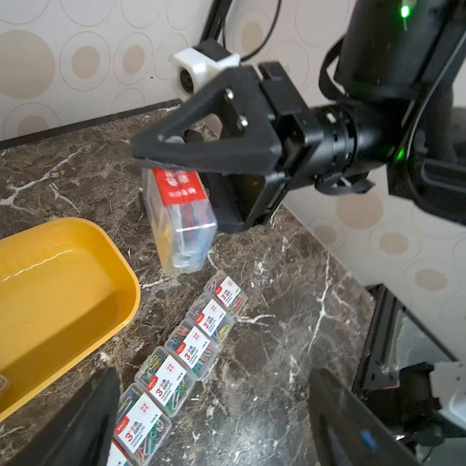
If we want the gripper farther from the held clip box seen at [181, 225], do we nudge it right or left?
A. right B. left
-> A
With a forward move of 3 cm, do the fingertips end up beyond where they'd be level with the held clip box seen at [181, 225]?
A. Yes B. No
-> B
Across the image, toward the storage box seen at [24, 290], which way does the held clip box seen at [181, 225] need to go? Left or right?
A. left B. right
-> A
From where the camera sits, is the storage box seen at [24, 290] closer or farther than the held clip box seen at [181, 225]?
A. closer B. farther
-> B
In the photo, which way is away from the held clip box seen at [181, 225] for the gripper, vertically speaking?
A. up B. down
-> B
